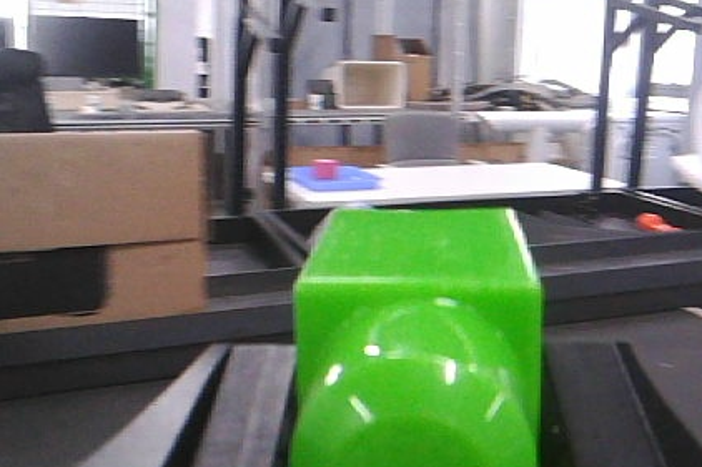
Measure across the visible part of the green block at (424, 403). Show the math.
Real size ≈ 3.1 cm
Edge pixels: (296, 403), (541, 403)
Size in pixels = 541 − 296 = 245 px
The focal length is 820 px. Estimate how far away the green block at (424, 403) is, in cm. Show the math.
Depth = focal length × real size ÷ size in pixels = 820 × 3.1 ÷ 245 = 10.4 cm
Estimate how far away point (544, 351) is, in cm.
11.1
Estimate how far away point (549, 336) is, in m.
1.157
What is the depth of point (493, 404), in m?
0.096
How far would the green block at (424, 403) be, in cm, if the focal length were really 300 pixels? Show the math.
Depth = focal length × real size ÷ size in pixels = 300 × 3.1 ÷ 245 = 3.8 cm
